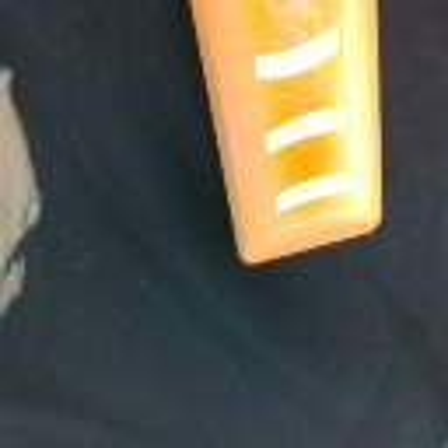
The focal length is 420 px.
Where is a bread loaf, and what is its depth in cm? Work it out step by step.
Location: (292, 117)
Endpoints: (214, 133), (378, 125)
Size in the image = √((378 − 214)² + (133 − 125)²) = 164 px
True size ≈ 4.5 cm
Depth = focal length × true size / size in the image = 420 × 4.5 / 164 = 11.5 cm
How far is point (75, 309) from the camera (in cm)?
17.1
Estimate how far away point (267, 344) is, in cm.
17.1
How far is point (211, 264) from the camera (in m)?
0.160
